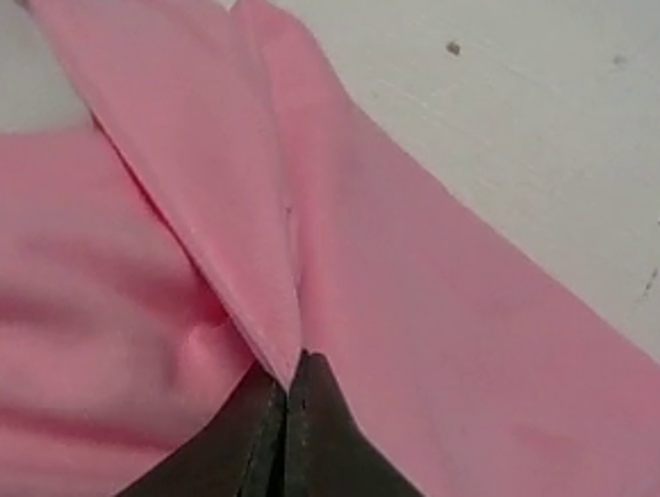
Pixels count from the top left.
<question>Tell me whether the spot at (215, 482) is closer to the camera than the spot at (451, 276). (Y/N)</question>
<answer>Y.</answer>
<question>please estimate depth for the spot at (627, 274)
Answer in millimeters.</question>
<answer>360 mm.</answer>
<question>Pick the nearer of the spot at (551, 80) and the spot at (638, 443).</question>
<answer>The spot at (638, 443).</answer>
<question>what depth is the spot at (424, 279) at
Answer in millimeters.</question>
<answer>315 mm.</answer>
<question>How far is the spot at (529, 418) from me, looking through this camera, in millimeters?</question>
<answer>297 mm.</answer>
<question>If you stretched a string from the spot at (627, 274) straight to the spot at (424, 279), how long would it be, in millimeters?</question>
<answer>98 mm.</answer>
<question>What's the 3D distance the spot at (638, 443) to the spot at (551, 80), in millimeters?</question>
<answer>162 mm.</answer>
